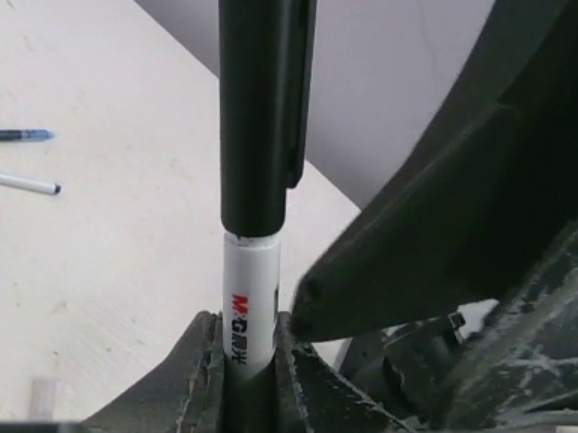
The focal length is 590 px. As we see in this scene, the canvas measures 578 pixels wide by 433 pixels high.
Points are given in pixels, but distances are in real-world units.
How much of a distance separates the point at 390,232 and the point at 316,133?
68.9 centimetres

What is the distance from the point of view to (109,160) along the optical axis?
1.874ft

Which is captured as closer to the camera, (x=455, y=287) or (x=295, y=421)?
(x=295, y=421)

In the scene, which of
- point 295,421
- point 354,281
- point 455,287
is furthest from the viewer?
point 455,287

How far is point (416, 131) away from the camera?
2.487ft

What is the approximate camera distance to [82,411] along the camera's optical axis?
417 millimetres

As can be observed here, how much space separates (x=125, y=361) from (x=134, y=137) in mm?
249

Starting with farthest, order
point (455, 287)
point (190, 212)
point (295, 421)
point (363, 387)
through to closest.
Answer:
point (190, 212)
point (363, 387)
point (455, 287)
point (295, 421)

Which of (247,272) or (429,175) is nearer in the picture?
(247,272)

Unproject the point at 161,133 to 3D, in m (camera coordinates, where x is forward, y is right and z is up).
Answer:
(0.640, -0.138, 0.090)

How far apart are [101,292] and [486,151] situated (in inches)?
16.12

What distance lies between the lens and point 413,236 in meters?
0.13

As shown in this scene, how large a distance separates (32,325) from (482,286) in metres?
0.38

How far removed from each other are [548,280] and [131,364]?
0.41 meters

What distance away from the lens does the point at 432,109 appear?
0.74 metres

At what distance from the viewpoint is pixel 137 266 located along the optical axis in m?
0.52

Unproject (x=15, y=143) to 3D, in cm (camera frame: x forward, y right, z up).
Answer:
(51.4, -24.3, 6.5)

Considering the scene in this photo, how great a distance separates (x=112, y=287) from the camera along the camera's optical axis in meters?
0.49

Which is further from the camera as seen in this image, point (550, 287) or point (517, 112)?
point (517, 112)

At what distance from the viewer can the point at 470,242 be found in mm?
143

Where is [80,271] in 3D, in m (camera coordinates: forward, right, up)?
(0.483, -0.175, -0.046)

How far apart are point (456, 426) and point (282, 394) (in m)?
0.03

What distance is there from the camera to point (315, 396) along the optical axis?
0.09 m
